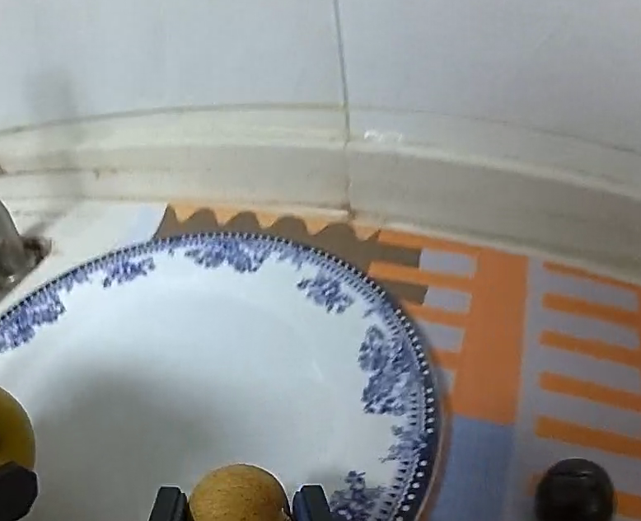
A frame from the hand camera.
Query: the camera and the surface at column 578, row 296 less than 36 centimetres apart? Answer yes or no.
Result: Yes.
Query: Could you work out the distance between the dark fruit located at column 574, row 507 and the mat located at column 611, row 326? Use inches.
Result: 4.5 inches.
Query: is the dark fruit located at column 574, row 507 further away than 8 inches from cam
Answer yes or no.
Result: No.
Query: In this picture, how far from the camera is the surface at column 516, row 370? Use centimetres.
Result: 19.8 centimetres.
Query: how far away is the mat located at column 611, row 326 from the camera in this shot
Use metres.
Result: 0.214 metres.
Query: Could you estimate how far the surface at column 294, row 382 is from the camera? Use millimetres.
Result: 194 millimetres.
